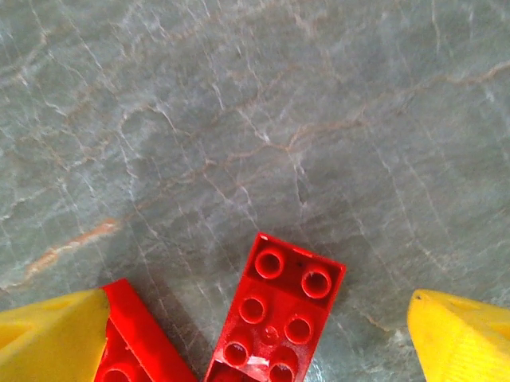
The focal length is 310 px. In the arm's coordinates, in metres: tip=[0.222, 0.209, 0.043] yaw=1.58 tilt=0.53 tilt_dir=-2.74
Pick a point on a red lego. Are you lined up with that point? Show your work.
Red lego: at (139, 354)
Where the gripper would land: (266, 294)
Offset right in the image ≈ -0.046 m
Offset up in the image ≈ -0.024 m
Image right, in the arm's axes = (cos(yaw), sin(yaw)) = (cos(1.58), sin(1.58)) = (-0.009, 1.000)
Image up, in the arm's axes = (-sin(yaw), cos(yaw)) = (-1.000, -0.009)
Move = offset right * image right + offset up * image up = -0.046 * (-0.009, 1.000) + (-0.024) * (-1.000, -0.009) = (0.024, -0.046) m
New position = tip + move = (0.222, 0.209) + (0.024, -0.046) = (0.246, 0.163) m
Length of the move = sqrt(0.024^2 + (-0.046)^2) = 0.052 m
Lined up (within 0.02 m)? 0.052 >= 0.02, so no
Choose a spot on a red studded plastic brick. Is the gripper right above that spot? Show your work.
Red studded plastic brick: at (288, 290)
Where the gripper would land: (266, 294)
Offset right in the image ≈ 0.007 m
Offset up in the image ≈ 0.001 m
Image right, in the arm's axes = (cos(yaw), sin(yaw)) = (cos(1.58), sin(1.58)) = (-0.009, 1.000)
Image up, in the arm's axes = (-sin(yaw), cos(yaw)) = (-1.000, -0.009)
Move = offset right * image right + offset up * image up = 0.007 * (-0.009, 1.000) + 0.001 * (-1.000, -0.009) = (-0.001, 0.007) m
New position = tip + move = (0.222, 0.209) + (-0.001, 0.007) = (0.221, 0.216) m
Length of the move = sqrt((-0.001)^2 + 0.007^2) = 0.007 m
Lined up (within 0.02 m)? 0.007 < 0.02, so yes
